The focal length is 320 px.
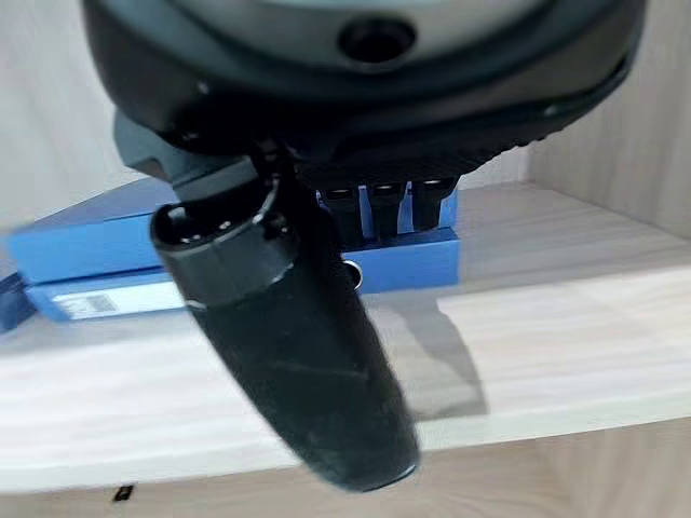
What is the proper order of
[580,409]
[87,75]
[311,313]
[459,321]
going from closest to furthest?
[311,313] → [580,409] → [459,321] → [87,75]

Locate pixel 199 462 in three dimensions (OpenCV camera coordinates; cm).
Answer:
(-5.8, 7.7, 13.0)

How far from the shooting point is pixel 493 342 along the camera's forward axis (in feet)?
0.515

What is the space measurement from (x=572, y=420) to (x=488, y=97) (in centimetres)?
13.0

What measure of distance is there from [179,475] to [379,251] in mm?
145

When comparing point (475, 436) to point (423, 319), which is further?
point (423, 319)

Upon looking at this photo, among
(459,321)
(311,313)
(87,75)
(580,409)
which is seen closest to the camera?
(311,313)

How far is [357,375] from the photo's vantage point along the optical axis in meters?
0.074

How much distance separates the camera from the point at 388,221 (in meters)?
0.161

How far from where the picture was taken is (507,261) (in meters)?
0.221

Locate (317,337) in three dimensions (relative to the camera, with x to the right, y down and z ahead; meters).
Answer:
(-0.005, 0.014, 0.067)

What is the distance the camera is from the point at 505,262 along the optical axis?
22.1 centimetres

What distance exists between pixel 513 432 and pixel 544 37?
13.3 cm

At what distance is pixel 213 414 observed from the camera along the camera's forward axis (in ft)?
0.481

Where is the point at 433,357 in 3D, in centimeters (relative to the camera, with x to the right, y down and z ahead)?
(4.2, 4.2, 15.5)

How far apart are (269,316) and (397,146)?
1.54 inches

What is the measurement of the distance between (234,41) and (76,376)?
0.733 ft

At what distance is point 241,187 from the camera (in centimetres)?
6.0

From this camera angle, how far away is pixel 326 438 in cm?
7.9

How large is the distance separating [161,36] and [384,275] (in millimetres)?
178

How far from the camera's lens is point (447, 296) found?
0.647 ft

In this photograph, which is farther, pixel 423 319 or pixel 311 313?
pixel 423 319

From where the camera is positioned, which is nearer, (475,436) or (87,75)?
(475,436)
